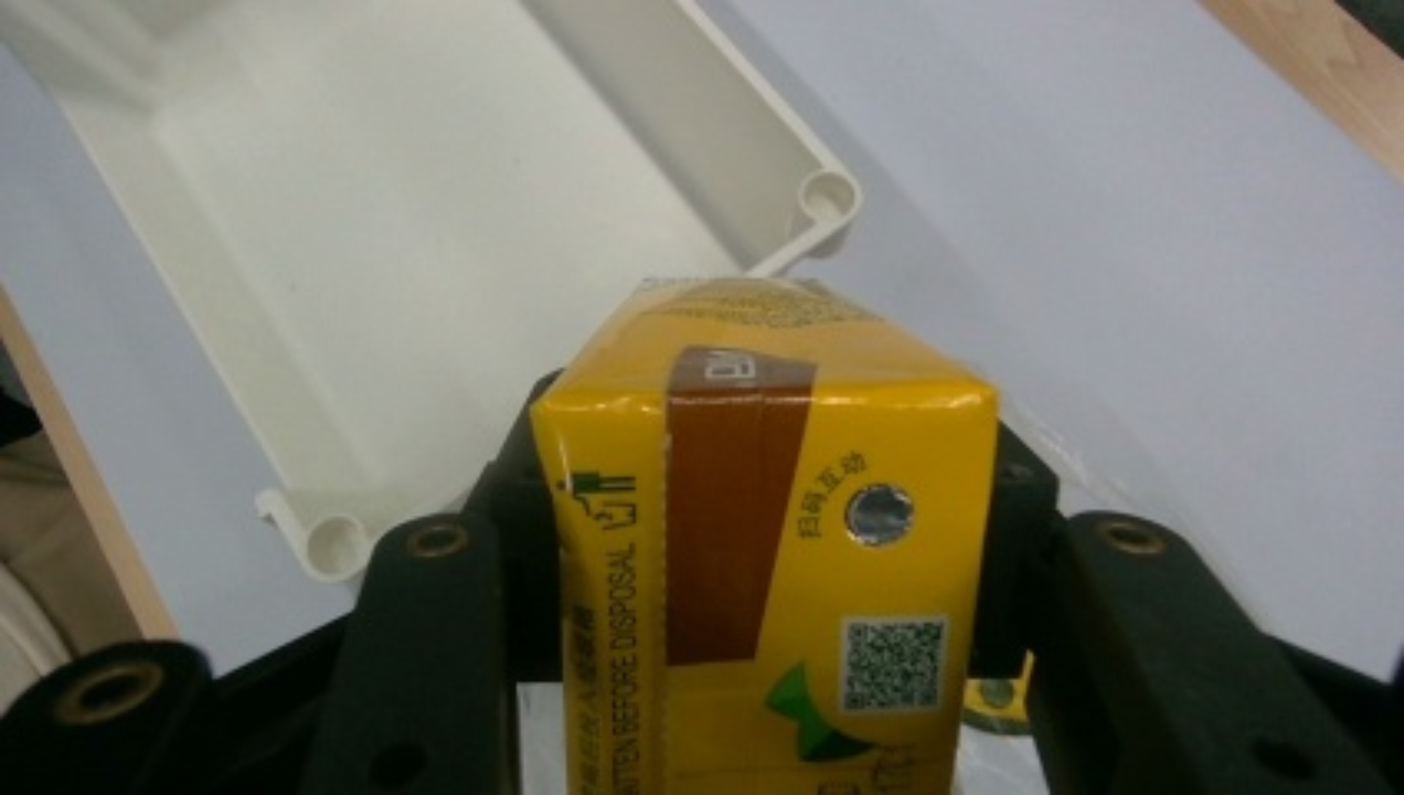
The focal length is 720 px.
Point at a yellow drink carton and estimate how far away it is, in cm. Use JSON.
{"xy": [769, 564], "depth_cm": 7.1}
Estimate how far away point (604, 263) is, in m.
0.297
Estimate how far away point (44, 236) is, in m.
0.315
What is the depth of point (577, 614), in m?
0.074
